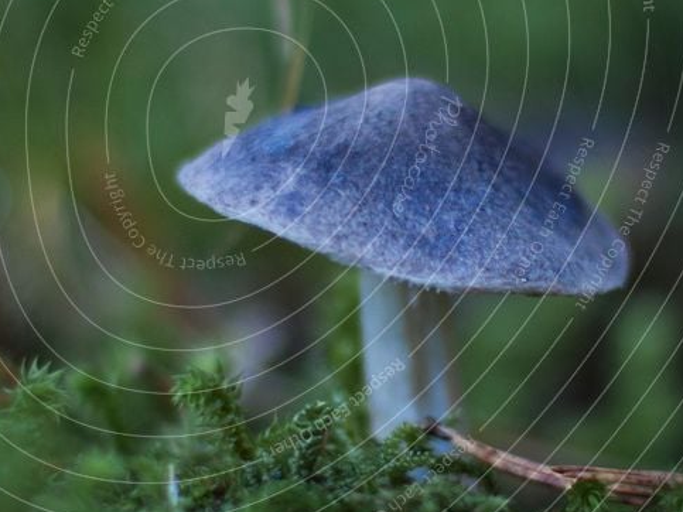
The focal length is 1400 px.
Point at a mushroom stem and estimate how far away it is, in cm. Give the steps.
Location: (403, 352)
Opposite edges: (395, 279), (412, 423)
Size in pixels = √((412 − 395)² + (423 − 279)²) = 145 px
True size ≈ 1.3 cm
Depth = focal length × true size / size in pixels = 1400 × 1.3 / 145 = 12.6 cm
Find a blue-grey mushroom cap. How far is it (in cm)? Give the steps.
Location: (412, 194)
Opposite edges: (200, 156), (624, 245)
Size in pixels = √((624 − 200)² + (245 − 156)²) = 433 px
True size ≈ 3.7 cm
Depth = focal length × true size / size in pixels = 1400 × 3.7 / 433 = 12.0 cm
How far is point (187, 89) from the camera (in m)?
0.138
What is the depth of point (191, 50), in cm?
13.8
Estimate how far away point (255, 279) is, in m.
0.148
